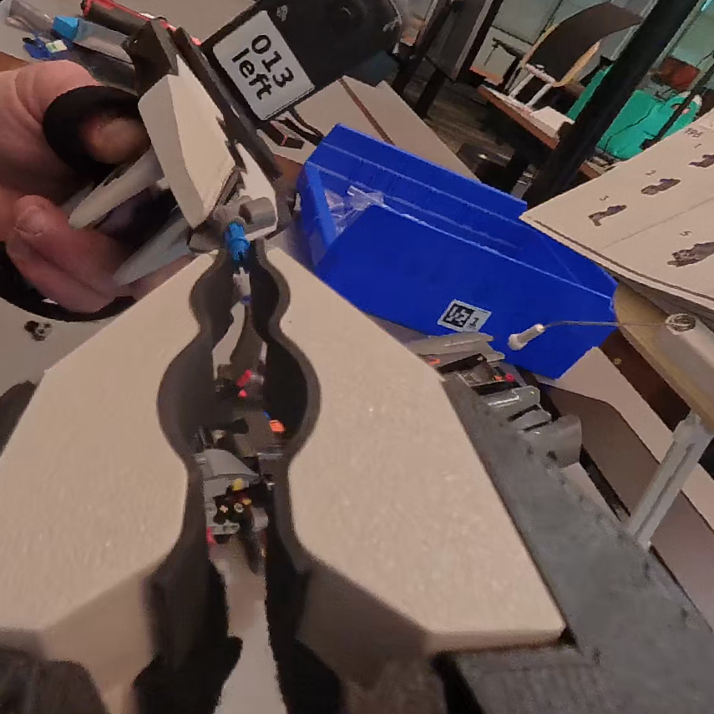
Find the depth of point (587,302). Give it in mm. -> 645
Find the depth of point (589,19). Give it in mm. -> 3144
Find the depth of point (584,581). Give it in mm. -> 75
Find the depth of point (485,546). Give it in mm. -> 77
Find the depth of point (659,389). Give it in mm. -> 2300
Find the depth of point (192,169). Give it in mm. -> 166
